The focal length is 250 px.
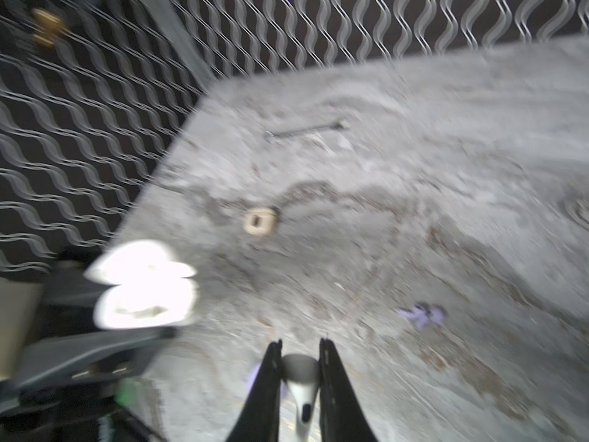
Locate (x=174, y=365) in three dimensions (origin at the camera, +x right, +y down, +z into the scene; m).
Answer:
(-0.178, 0.201, 0.375)

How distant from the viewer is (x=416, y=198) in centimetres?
35.8

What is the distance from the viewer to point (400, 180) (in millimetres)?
380

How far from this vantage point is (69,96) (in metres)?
0.513

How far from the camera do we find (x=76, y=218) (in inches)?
21.78

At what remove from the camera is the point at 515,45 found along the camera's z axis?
41.6 cm

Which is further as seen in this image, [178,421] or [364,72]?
[364,72]

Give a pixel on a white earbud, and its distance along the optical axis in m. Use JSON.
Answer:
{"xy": [301, 376], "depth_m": 0.078}

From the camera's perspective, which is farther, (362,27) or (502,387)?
(362,27)

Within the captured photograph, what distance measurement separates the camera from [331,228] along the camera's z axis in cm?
38.5

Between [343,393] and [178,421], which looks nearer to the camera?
[343,393]

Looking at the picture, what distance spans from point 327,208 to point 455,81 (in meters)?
0.320

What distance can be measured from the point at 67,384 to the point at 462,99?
1.850ft

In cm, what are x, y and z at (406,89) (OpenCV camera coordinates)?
(21.4, -23.7, 46.1)

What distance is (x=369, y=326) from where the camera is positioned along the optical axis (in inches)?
12.06

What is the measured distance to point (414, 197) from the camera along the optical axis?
1.181 feet

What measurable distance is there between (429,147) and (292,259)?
0.276m

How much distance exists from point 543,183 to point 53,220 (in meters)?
0.845
